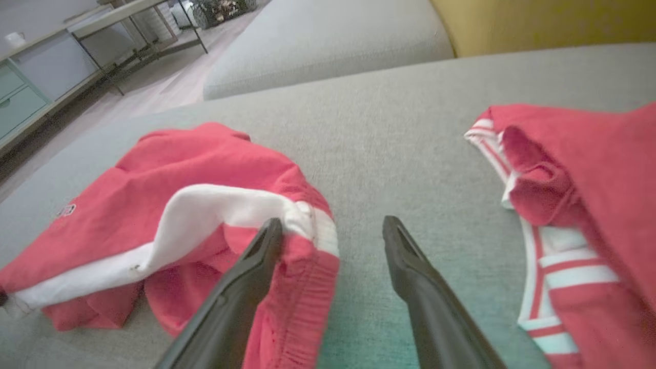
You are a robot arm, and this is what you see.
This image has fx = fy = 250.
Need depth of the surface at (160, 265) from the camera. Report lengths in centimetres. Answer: 13.7 centimetres, roughly.
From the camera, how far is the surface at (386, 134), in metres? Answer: 0.221 metres.
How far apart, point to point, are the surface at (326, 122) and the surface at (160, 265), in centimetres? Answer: ~19.1 centimetres
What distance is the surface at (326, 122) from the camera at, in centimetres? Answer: 25.8 centimetres.
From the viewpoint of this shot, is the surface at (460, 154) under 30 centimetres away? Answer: Yes
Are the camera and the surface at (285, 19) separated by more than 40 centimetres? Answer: Yes
